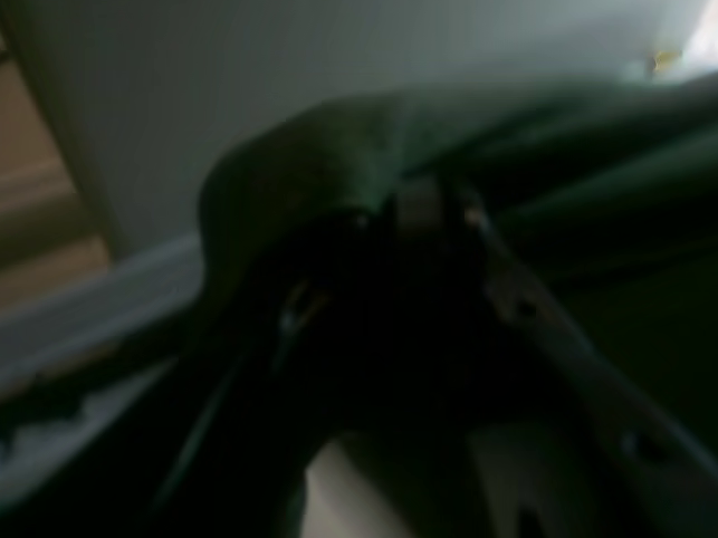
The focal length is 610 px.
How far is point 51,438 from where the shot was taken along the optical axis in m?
0.468

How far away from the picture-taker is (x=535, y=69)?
608mm

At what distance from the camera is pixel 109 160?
421mm

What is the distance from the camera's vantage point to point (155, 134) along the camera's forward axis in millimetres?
425

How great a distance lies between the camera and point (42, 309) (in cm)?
48.7

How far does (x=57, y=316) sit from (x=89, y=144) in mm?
161

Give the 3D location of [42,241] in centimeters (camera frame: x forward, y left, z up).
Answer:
(56.9, 28.3, 2.6)

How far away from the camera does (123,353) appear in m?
0.512

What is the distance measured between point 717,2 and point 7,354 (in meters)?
1.024

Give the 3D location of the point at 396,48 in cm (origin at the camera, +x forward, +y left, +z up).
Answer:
(48.5, -3.2, 17.9)

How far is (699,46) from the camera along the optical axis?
79.6cm

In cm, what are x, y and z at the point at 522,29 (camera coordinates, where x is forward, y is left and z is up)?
(55.1, -15.4, 22.5)

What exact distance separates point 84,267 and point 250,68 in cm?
25.2

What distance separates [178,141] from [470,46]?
269 mm

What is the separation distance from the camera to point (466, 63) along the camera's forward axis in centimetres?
54.1

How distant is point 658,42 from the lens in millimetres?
702
